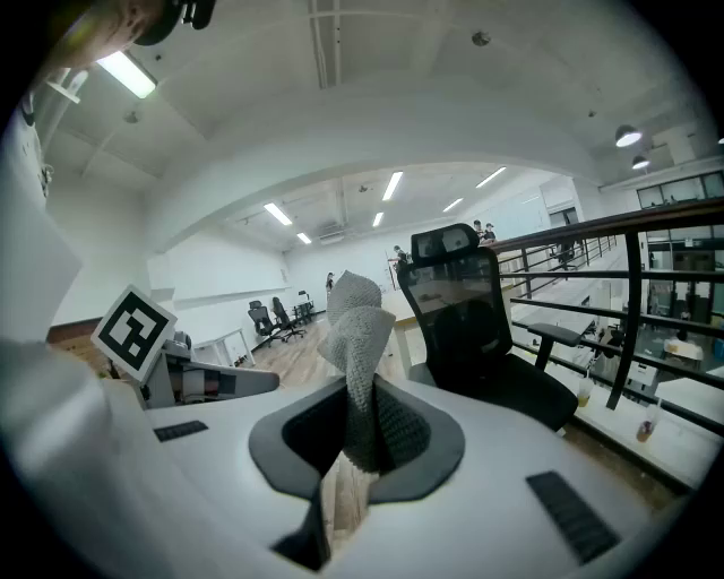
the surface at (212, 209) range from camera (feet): 5
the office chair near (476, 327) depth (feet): 2
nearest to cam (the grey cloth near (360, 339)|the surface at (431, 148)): grey cloth near (360, 339)
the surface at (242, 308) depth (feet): 12
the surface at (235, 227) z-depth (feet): 11
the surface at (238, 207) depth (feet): 5
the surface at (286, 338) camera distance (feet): 13
